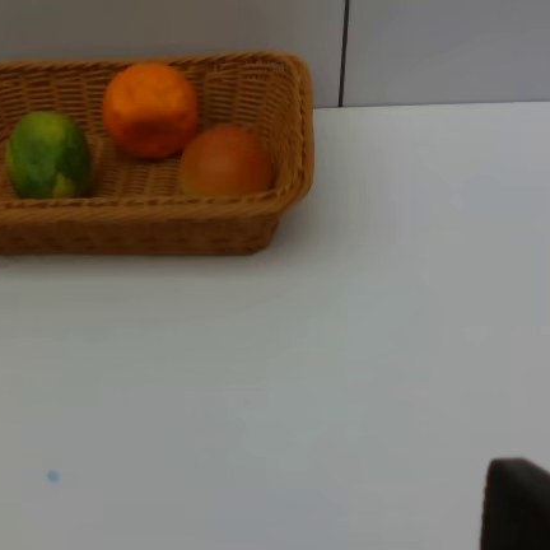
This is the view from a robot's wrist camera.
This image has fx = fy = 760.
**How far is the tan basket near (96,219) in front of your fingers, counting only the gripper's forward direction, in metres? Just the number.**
0.376

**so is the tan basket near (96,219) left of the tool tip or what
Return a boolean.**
true

